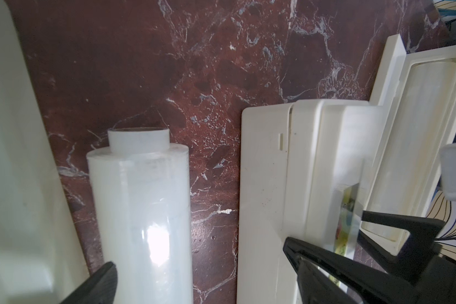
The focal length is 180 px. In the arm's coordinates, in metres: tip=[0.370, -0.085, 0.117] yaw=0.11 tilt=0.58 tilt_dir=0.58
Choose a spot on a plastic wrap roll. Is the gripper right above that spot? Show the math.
Plastic wrap roll: pixel (140, 170)
Where the gripper would land: (177, 230)
Gap right in the picture: about -0.021 m
Gap up in the picture: about 0.044 m
Picture right, in the arm's axes = (cos(yaw), sin(yaw)) = (cos(0.11), sin(0.11)) = (0.994, 0.110)
Picture up, in the arm's axes = (-sin(yaw), cos(yaw)) = (-0.110, 0.994)
Move = gap right * picture right + gap up * picture up = -0.021 * (0.994, 0.110) + 0.044 * (-0.110, 0.994) = (-0.026, 0.041) m
New position = tip + move = (0.370, -0.085) + (-0.026, 0.041) = (0.344, -0.044) m
Length of the move = sqrt((-0.026)^2 + 0.041^2) = 0.049 m
Lined up (within 0.02 m)? 0.049 >= 0.02, so no
